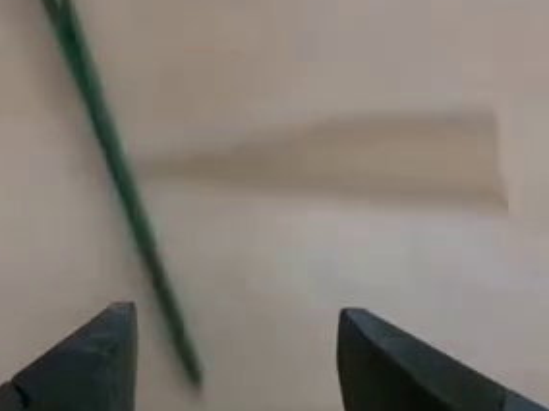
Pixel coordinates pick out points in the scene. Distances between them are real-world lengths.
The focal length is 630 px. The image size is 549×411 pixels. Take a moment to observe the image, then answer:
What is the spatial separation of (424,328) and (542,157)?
6.5cm

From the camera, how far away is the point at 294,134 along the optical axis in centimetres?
18.5

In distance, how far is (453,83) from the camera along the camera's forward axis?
0.199 metres

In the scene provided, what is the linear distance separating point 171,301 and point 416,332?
7.2cm

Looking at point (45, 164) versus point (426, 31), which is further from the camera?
point (426, 31)

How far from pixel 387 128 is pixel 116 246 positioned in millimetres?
87

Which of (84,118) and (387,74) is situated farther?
(387,74)

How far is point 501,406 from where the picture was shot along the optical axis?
73mm

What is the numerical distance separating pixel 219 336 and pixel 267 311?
15mm

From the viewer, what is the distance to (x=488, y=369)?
190 millimetres

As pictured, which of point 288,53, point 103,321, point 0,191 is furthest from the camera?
point 288,53

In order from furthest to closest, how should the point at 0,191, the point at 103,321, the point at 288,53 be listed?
the point at 288,53, the point at 0,191, the point at 103,321

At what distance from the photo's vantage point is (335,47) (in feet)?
0.628

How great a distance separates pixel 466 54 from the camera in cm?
20.1

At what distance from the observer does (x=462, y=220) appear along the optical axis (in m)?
0.194

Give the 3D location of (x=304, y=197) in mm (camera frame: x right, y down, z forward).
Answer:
(8, -2, 183)

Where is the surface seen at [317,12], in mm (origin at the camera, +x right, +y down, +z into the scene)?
(12, -57, 191)

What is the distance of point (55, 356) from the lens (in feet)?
0.260

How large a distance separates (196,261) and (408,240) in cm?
6.3

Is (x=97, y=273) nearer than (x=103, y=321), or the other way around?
(x=103, y=321)

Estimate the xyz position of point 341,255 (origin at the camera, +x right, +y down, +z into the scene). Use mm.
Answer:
(18, 15, 184)

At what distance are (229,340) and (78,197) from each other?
0.058 meters

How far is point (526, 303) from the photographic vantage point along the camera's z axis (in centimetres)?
19.6
